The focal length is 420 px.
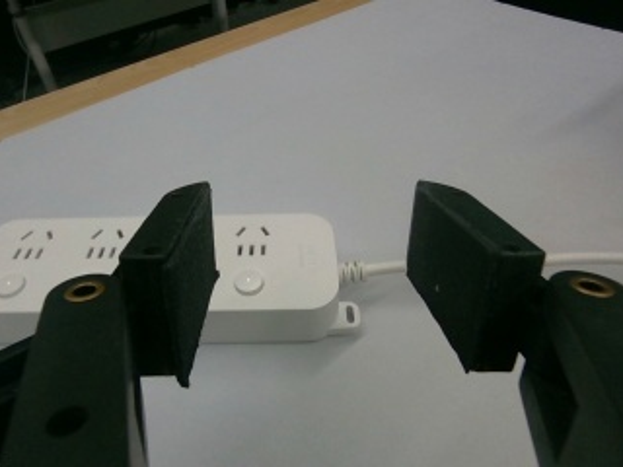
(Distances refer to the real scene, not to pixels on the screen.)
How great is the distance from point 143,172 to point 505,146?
11.50 inches

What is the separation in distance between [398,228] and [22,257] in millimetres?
228

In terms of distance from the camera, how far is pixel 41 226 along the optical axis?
242 millimetres

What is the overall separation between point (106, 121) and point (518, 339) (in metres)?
0.394

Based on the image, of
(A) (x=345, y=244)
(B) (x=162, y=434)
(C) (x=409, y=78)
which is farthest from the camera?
(C) (x=409, y=78)

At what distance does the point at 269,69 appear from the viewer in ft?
1.484

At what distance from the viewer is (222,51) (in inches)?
20.00

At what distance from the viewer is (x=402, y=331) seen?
0.761 feet

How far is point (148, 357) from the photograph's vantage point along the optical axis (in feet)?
0.267

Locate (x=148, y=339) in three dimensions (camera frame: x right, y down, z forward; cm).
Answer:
(-3.2, 2.1, 8.0)

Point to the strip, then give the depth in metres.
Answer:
[232,310], 0.206 metres

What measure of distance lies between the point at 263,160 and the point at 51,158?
0.180 meters

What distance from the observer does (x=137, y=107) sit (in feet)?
1.296

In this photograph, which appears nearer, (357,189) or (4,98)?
(357,189)

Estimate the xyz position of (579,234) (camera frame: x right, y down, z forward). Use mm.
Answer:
(173, 1, 284)

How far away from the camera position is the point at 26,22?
1338 millimetres

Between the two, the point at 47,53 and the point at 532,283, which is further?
the point at 47,53

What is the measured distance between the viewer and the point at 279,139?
359 mm
